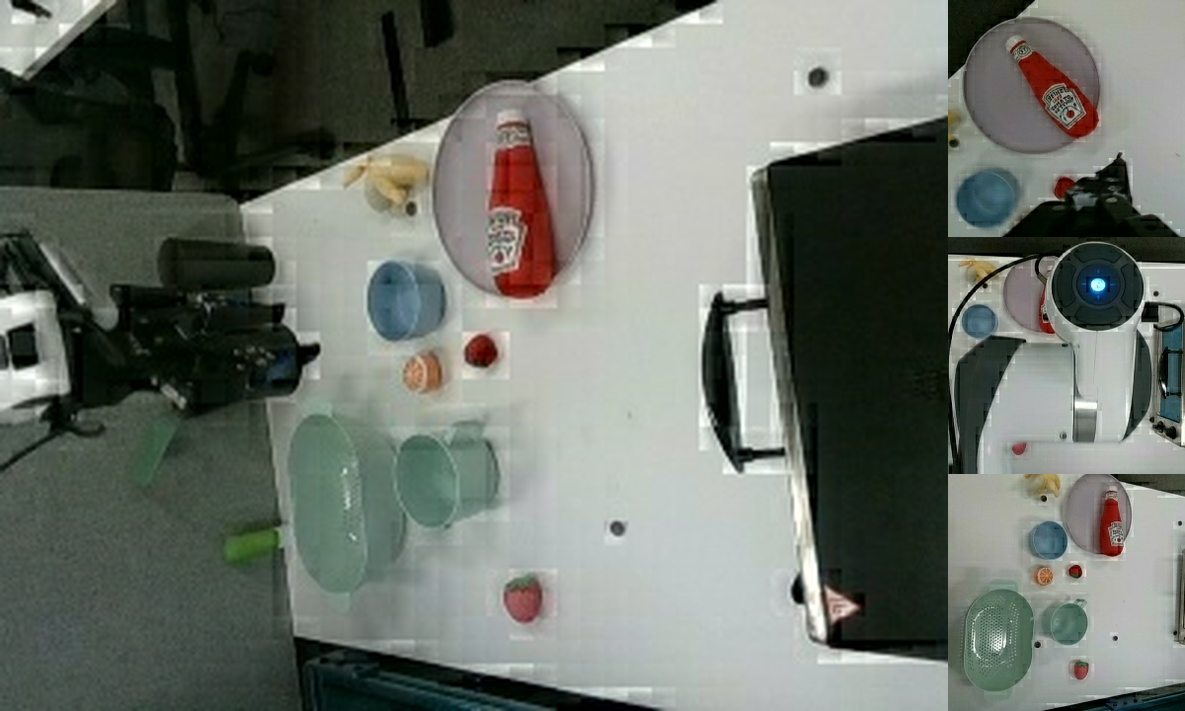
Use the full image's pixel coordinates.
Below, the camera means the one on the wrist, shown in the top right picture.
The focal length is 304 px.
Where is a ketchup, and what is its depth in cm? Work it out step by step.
Position in the image: (1052, 95)
Edges: (1005, 44), (1092, 131)
Apparent size = √((1092 - 1005)² + (131 - 44)²) = 123 px
Physical size ≈ 22.5 cm
Depth = focal length × physical size / apparent size = 304 × 22.5 / 123 = 55.6 cm
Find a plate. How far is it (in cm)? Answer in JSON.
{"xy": [989, 114], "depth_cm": 57.4}
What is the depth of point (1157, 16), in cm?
58.4
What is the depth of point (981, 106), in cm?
57.1
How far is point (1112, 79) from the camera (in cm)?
58.5
